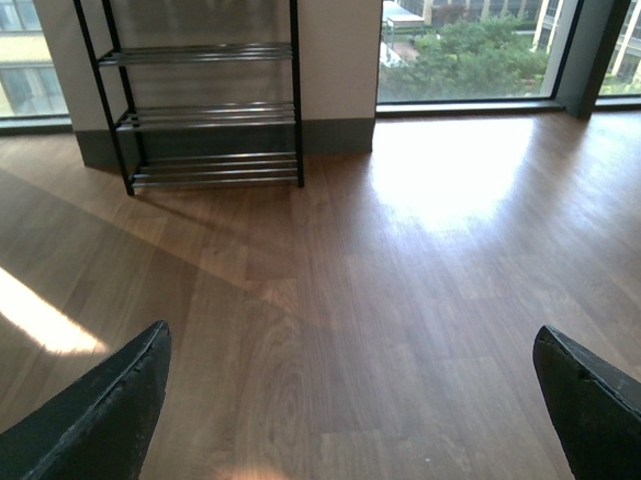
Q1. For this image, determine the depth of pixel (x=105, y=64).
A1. Around 113.2 centimeters.

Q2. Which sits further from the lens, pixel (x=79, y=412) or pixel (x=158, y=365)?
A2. Pixel (x=158, y=365) is the farther one.

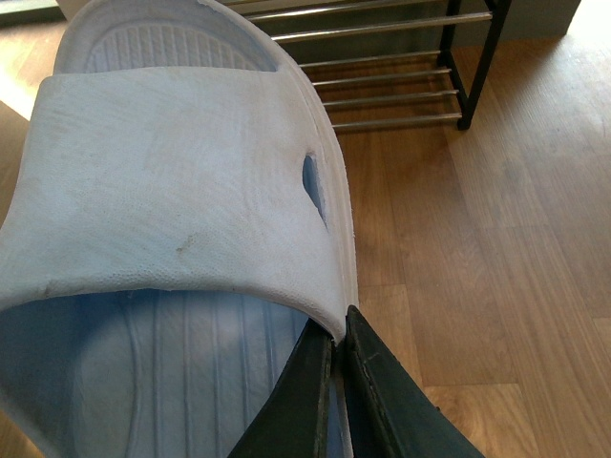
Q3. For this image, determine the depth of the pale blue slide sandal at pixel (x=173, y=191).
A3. Around 8.1 centimeters.

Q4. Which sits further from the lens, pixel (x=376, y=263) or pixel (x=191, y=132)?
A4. Pixel (x=376, y=263) is the farther one.

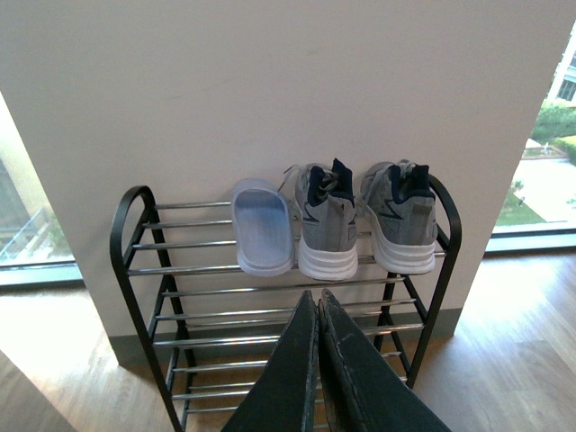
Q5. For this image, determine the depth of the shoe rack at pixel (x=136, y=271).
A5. Around 50.2 centimeters.

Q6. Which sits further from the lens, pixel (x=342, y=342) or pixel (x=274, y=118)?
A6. Pixel (x=274, y=118) is the farther one.

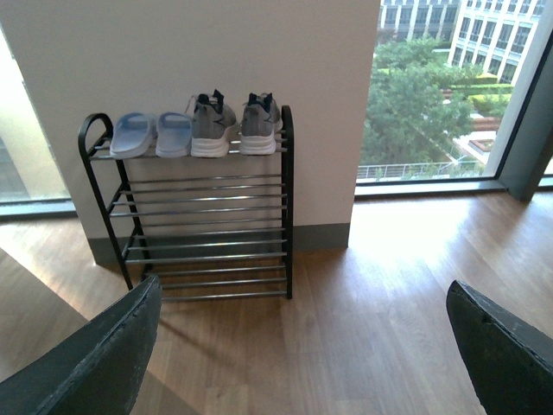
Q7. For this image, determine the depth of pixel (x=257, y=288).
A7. Around 111.3 centimeters.

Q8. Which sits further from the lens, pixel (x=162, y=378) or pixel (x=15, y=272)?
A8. Pixel (x=15, y=272) is the farther one.

